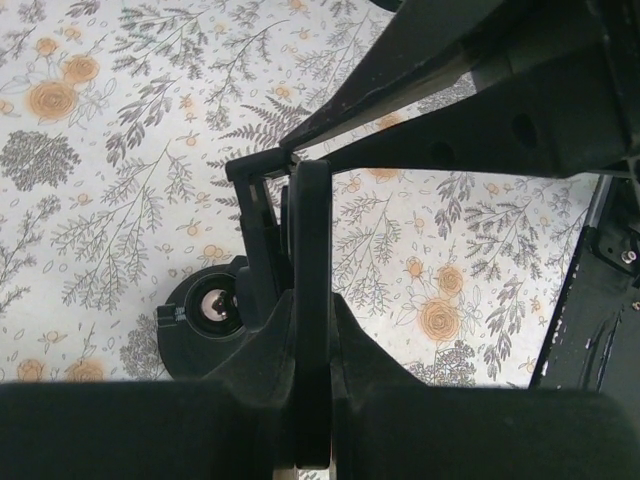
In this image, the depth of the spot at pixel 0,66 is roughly 39.0 cm.
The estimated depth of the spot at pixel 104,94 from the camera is 40.3 cm.
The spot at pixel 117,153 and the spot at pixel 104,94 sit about 6.3 cm from each other.
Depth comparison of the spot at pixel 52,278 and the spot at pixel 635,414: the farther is the spot at pixel 635,414.
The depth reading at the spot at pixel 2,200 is 35.7 cm.
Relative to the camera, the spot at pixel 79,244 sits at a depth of 36.0 cm.
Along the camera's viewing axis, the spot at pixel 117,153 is 38.9 cm out.
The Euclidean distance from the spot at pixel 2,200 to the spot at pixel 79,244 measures 7.3 cm.
